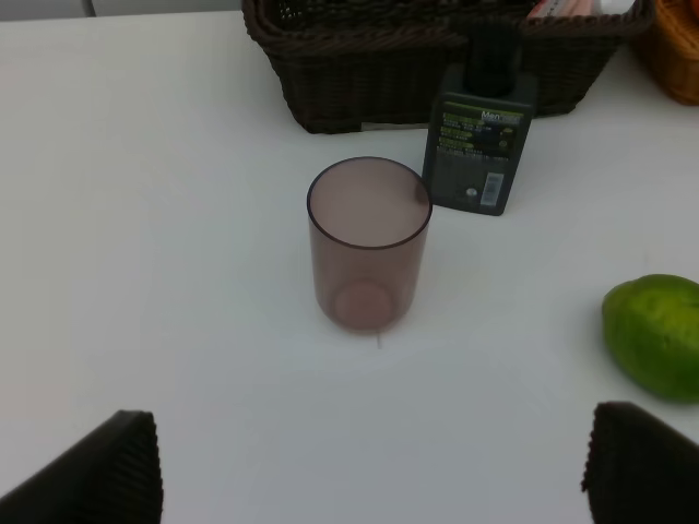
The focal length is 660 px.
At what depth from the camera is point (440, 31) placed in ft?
1.460

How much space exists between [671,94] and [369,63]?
0.284 m

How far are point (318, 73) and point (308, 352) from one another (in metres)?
0.198

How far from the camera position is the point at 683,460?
0.096 meters

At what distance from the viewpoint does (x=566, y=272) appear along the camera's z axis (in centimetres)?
45.9

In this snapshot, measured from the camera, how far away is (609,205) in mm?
499

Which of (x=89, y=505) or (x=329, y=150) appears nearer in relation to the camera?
(x=89, y=505)

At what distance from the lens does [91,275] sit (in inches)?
17.22

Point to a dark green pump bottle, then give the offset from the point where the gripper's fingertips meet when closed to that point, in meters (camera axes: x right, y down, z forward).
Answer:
[480, 154], offset (0.079, -0.104, 0.315)

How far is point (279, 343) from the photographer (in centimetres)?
41.3

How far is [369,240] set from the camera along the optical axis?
15.80 inches

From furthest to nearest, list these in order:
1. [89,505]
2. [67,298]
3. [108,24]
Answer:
[108,24], [67,298], [89,505]

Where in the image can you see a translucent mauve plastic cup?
(367,245)

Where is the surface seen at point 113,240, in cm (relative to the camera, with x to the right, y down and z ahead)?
(-16.6, -1.8, 45.6)

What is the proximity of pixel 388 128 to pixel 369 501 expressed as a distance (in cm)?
29.9

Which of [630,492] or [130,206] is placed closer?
[630,492]

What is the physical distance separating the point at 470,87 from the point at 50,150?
31.6cm

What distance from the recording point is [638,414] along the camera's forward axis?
11.2 cm

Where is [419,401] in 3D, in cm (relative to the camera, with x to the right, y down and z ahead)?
(3.8, 8.0, 39.4)
